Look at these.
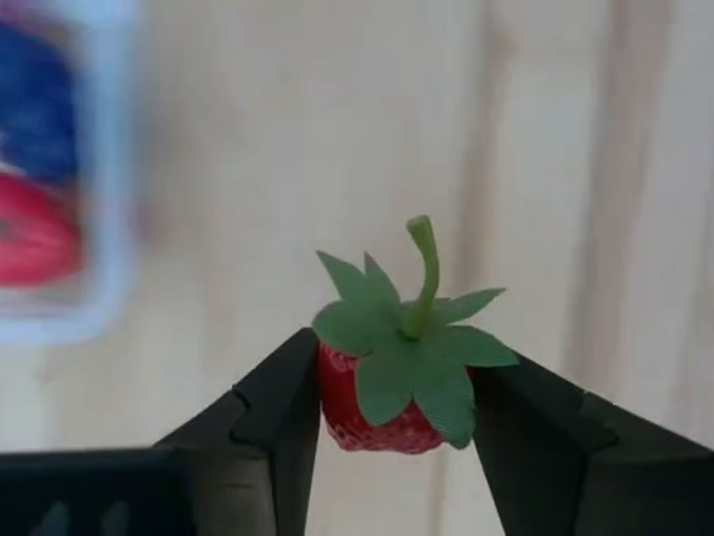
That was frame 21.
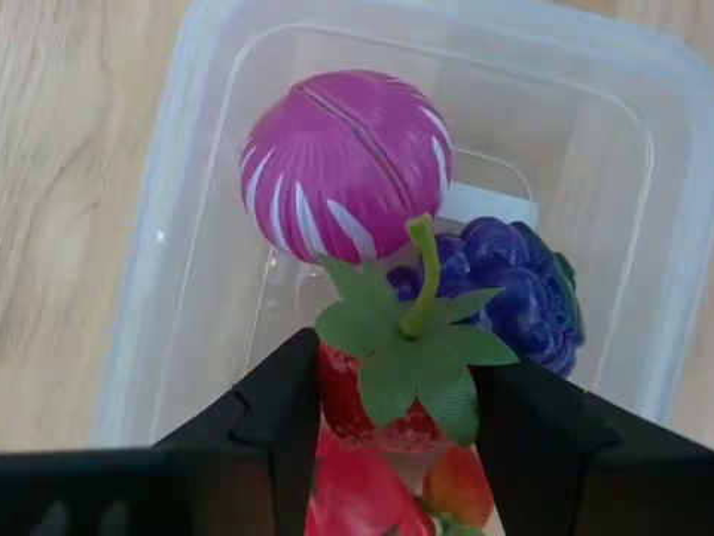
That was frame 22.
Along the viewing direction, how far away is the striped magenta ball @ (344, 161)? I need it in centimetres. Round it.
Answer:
11 centimeters
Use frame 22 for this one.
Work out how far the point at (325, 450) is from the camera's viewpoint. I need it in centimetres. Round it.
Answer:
12 centimeters
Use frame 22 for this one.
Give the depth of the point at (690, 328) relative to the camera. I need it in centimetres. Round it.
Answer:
15 centimeters
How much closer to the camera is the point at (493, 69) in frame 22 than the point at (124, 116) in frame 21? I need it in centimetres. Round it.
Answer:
6 centimeters
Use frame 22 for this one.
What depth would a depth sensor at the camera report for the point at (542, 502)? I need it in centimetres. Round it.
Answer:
7 centimeters
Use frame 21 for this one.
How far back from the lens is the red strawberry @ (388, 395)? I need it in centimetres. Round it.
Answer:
8 centimeters
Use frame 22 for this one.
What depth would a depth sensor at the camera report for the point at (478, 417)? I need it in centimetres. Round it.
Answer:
9 centimeters
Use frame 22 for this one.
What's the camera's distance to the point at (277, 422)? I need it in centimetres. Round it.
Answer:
6 centimeters
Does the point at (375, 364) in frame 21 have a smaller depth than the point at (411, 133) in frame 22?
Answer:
yes
